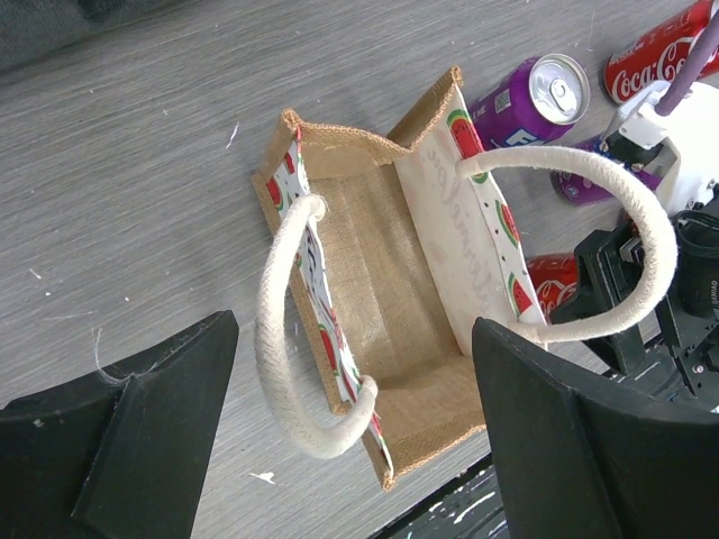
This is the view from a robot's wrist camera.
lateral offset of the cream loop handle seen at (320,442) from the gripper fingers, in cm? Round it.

Left by 1 cm

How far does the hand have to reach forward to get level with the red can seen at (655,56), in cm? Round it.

Roughly 34 cm

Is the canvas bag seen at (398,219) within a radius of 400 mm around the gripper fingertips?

Yes

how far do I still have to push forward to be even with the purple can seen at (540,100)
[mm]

Roughly 221 mm

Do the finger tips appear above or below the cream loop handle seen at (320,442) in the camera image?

Above

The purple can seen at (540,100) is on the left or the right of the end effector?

Right

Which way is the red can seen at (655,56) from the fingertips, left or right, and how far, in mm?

Right by 281 mm

